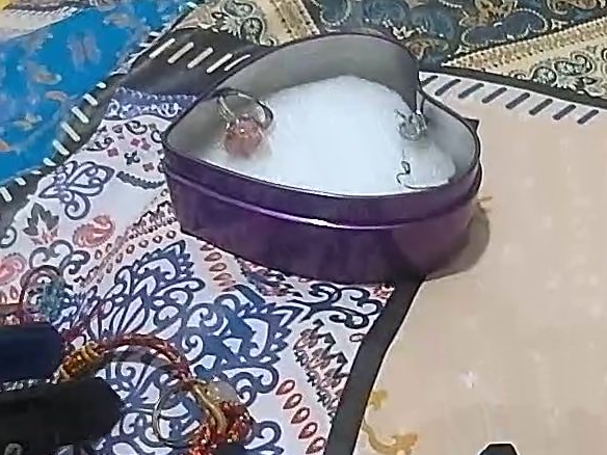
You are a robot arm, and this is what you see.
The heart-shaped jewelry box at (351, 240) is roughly 0.099 metres across.
